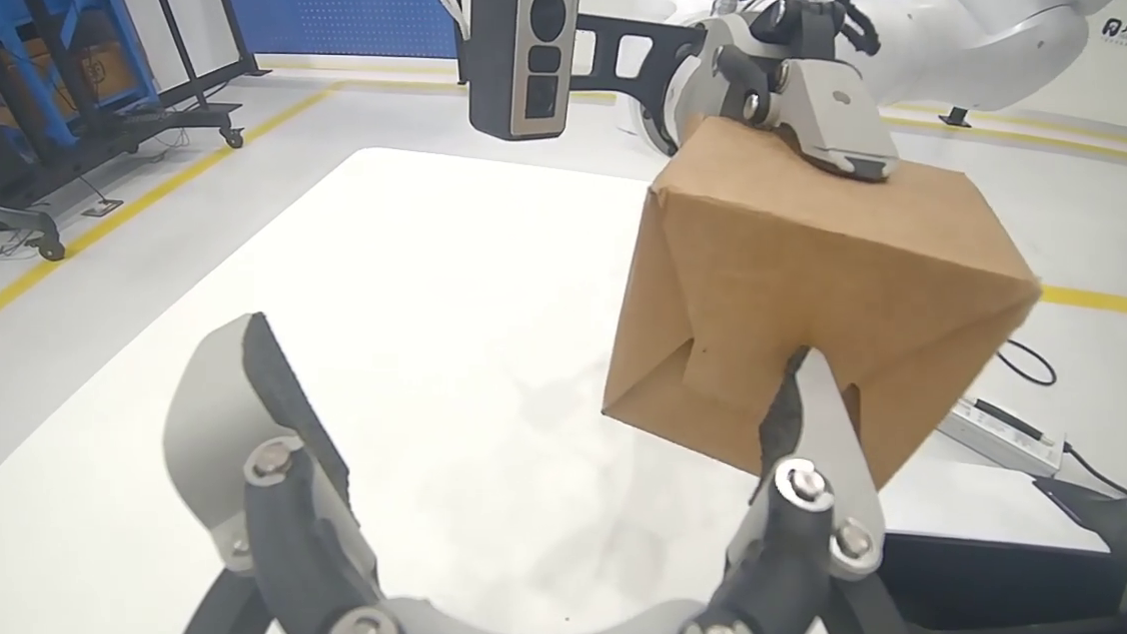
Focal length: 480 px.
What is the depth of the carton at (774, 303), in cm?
10.5
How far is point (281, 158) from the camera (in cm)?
215.9
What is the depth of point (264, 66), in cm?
323.2
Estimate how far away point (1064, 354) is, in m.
1.292
